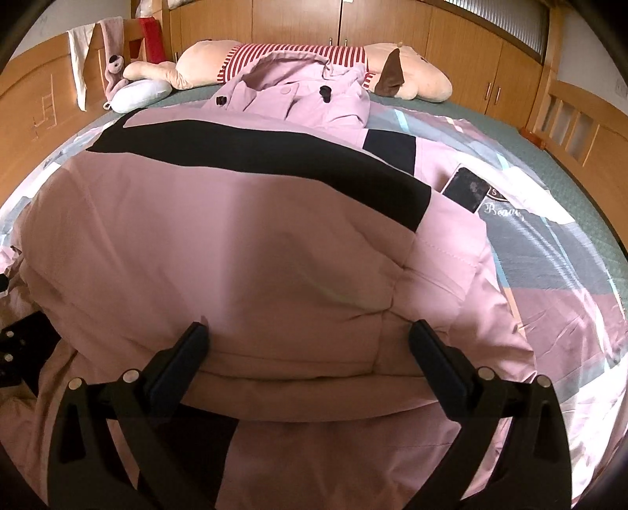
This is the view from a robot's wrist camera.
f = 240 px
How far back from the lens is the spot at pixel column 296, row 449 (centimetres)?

About 7.6 centimetres.

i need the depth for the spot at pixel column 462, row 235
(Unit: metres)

About 0.113 metres.

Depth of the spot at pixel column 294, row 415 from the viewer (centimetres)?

About 8.6 centimetres.

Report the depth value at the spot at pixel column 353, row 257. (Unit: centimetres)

About 10.9 centimetres.

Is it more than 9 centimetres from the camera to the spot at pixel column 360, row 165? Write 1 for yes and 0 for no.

1

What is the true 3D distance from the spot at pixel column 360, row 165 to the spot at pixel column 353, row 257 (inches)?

About 2.0 inches.

